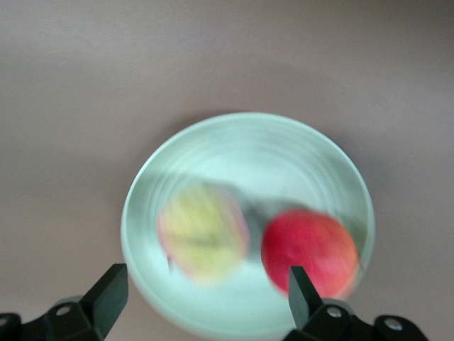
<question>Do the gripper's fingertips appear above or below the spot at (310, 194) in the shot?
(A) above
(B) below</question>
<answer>(B)</answer>
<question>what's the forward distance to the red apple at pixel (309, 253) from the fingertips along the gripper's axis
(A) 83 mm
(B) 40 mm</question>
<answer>(B)</answer>
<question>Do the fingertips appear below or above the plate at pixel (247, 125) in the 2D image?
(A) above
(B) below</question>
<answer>(B)</answer>
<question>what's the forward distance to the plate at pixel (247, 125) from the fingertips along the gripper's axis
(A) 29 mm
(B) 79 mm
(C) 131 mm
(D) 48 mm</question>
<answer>(B)</answer>
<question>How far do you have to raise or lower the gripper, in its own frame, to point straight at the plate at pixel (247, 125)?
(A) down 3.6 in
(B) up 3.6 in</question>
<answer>(B)</answer>
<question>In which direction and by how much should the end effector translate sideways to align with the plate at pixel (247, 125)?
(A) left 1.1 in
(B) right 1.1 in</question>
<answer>(B)</answer>
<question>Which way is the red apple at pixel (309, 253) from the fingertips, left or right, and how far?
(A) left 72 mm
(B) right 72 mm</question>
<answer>(B)</answer>
